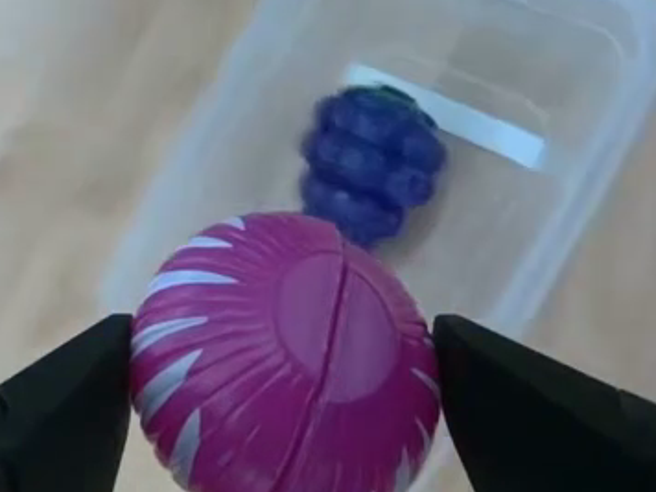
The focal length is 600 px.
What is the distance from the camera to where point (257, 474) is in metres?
0.09

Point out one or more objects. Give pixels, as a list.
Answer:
- small clear plastic tupperware box [601,126]

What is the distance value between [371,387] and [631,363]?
146mm

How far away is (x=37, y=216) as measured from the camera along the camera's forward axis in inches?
10.59

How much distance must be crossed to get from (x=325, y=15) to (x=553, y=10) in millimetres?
87

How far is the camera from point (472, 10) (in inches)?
9.54

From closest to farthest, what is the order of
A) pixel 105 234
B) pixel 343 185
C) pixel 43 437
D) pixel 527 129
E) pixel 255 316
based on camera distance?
pixel 43 437 < pixel 255 316 < pixel 343 185 < pixel 527 129 < pixel 105 234

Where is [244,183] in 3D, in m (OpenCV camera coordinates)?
(-0.036, -0.026, 0.248)

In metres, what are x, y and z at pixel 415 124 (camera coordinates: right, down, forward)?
(0.027, -0.039, 0.196)

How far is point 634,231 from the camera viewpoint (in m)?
0.21

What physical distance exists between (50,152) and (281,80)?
120 mm

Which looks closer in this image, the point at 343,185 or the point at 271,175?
the point at 343,185

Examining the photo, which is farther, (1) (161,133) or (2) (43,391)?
(1) (161,133)

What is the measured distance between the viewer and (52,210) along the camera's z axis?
268 millimetres

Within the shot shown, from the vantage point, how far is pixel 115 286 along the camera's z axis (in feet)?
0.82

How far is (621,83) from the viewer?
0.23m

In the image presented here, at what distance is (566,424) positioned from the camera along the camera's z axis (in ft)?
0.25

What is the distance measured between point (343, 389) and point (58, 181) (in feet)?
0.75
